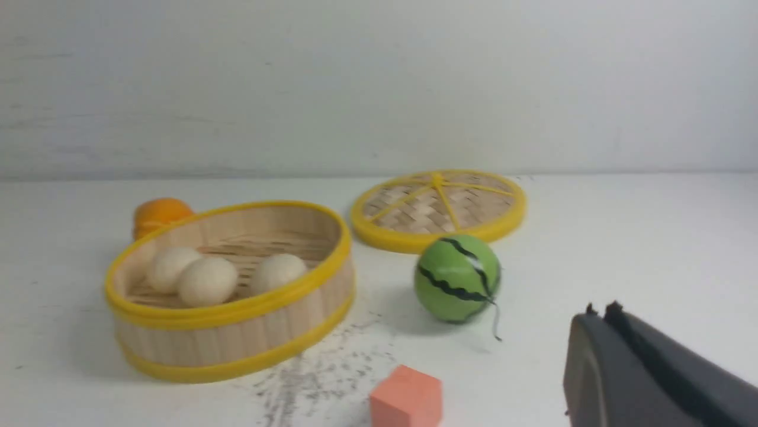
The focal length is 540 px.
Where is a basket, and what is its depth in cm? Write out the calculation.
Location: (204, 344)
Endpoints: (114, 321), (351, 261)
Size in the image = √((351 − 114)² + (321 − 261)²) = 244 px
True size ≈ 20.4 cm
Distance from the camera = focal length × true size / size in the image = 540 × 20.4 / 244 = 45.1 cm
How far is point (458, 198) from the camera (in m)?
0.636
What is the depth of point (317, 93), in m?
0.802
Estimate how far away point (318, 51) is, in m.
0.775
